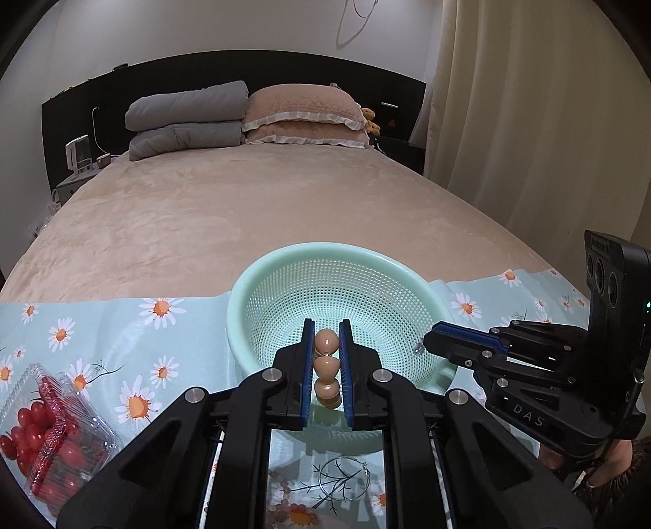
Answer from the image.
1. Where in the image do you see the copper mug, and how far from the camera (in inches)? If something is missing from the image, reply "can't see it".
can't see it
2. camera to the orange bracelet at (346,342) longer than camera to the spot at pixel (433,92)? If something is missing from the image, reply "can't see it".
can't see it
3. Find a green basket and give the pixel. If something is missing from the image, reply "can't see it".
(261,281)
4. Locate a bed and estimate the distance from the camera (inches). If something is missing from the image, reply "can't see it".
(244,204), 20 in
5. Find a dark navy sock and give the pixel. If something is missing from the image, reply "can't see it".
can't see it
